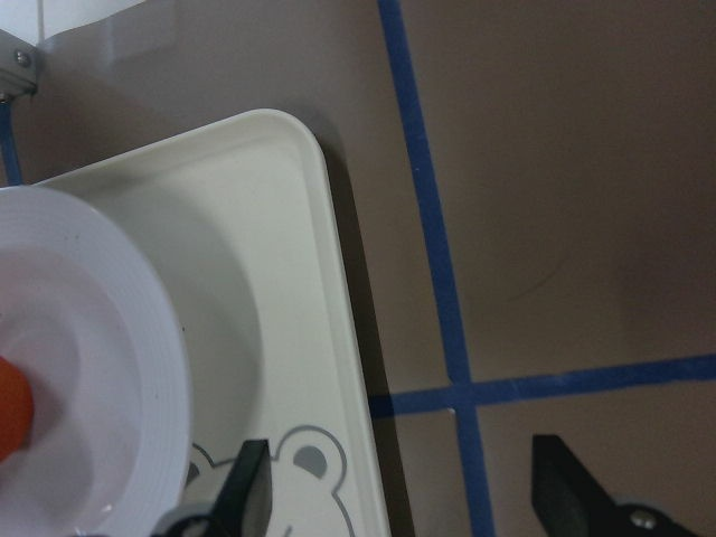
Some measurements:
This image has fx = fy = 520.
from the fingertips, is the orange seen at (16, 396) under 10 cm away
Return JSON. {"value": false}
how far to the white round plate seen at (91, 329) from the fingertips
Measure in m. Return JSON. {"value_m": 0.195}
